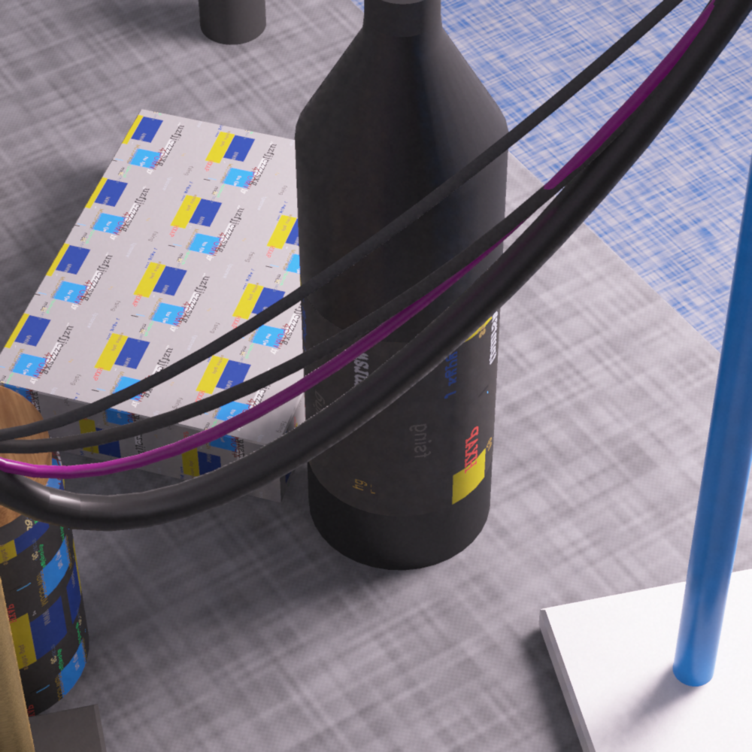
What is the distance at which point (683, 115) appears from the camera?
8.331 feet

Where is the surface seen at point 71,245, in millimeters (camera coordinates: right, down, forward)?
(-155, -67, 1178)

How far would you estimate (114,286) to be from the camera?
45.58 inches

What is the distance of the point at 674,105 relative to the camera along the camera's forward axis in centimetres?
76.7

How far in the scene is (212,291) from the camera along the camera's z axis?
1.16m

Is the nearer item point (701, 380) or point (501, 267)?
point (501, 267)

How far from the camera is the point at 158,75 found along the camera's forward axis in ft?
4.38

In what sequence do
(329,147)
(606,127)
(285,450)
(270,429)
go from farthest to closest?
(270,429) > (329,147) > (285,450) > (606,127)

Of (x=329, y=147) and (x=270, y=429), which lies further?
(x=270, y=429)

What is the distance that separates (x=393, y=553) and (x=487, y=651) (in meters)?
0.07

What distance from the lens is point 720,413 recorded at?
35.23 inches

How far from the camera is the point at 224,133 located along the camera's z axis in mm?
1237

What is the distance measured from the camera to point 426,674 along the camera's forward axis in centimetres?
104.5

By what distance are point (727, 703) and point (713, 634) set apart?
40mm

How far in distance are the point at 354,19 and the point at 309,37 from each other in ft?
0.10

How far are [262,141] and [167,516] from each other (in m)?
0.41

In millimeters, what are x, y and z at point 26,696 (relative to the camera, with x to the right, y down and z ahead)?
(-153, 141, 1011)
